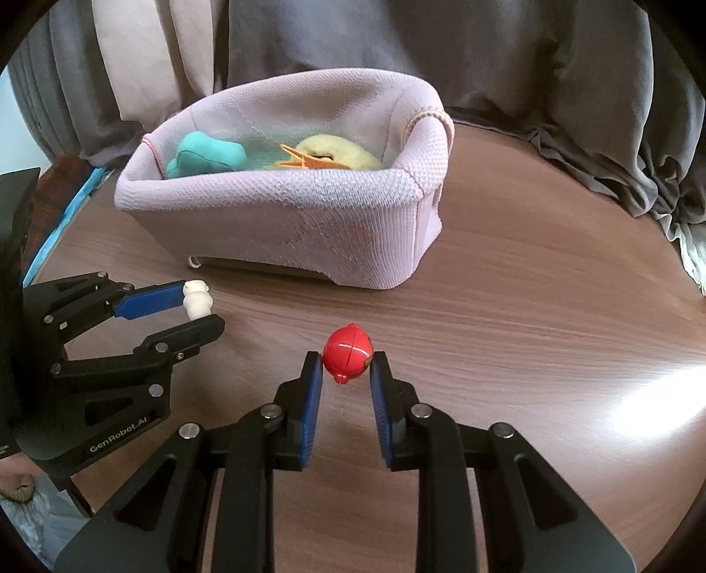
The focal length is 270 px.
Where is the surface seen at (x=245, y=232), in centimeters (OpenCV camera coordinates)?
(-5.7, -3.1, 14.4)

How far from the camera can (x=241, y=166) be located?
0.597 ft

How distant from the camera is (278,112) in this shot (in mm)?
197

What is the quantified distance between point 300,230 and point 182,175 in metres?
0.132

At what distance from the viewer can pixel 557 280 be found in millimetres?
179

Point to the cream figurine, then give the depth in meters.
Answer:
(197,301), 0.158 meters

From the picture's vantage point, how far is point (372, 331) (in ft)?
0.577

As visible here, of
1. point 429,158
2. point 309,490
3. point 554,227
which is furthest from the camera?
point 554,227

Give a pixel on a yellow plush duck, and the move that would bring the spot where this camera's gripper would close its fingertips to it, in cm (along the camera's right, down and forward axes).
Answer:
(339, 152), offset (-0.4, -11.4, 1.4)

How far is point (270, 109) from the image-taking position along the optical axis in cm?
19.4

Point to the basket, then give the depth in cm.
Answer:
(287,206), 11.1 cm

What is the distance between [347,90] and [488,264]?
0.588 ft

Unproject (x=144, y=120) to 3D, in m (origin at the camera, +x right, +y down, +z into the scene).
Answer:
(-0.381, -0.316, 0.333)

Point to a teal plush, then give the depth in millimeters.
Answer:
(207, 154), 164 millimeters

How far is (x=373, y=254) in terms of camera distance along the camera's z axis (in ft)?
0.478

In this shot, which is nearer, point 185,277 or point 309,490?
point 309,490

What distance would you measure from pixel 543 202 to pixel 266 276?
29.4 cm

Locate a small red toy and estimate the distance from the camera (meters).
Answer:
(347, 352), 0.103 meters

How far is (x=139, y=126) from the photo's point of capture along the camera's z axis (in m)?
0.402

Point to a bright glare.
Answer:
(652,396)

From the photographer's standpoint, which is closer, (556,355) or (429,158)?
(429,158)

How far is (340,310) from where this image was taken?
0.186m

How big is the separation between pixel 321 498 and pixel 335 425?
4.8cm
